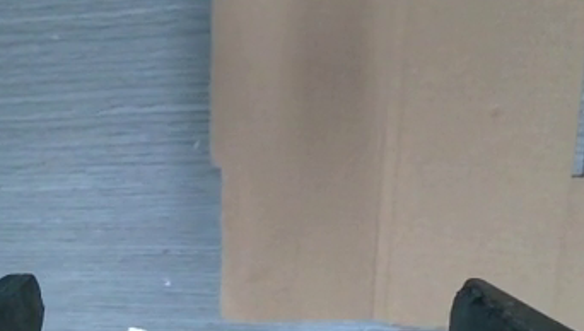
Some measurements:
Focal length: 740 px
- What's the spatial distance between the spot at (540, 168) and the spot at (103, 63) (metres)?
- ~0.161 m.
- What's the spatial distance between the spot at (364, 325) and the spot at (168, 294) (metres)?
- ~0.077 m.
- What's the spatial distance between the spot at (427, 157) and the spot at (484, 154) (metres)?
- ~0.019 m.
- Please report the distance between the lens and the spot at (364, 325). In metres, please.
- ~0.278 m.
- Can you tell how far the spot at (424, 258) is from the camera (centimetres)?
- ~27.0 cm.
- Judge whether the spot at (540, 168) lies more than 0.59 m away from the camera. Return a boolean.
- False
